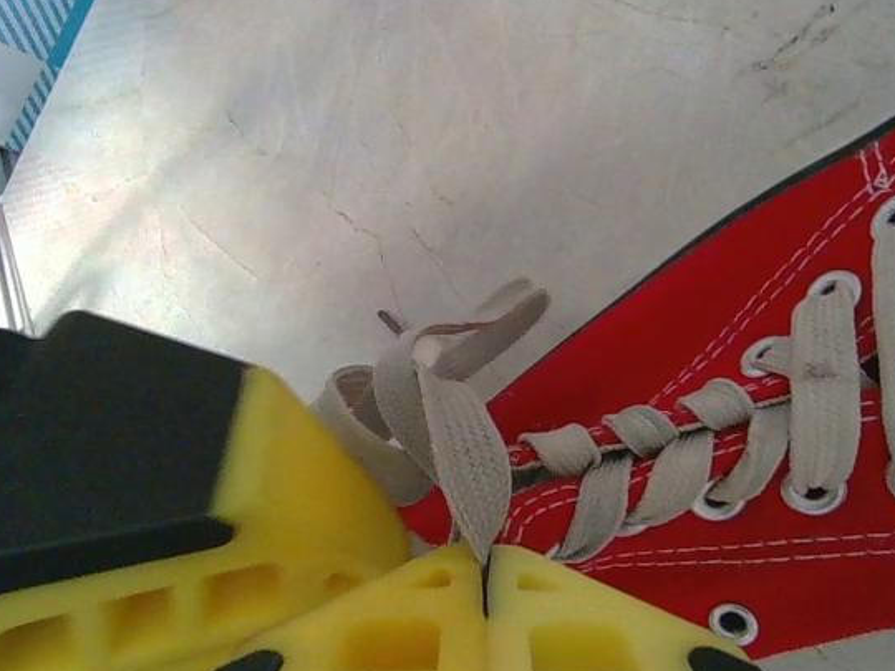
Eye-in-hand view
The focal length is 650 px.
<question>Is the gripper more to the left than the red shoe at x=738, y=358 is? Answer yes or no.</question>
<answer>Yes</answer>
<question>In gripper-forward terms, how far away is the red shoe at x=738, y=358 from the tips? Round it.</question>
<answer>4 cm</answer>
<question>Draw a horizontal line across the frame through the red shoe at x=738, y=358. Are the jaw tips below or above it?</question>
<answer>Below</answer>
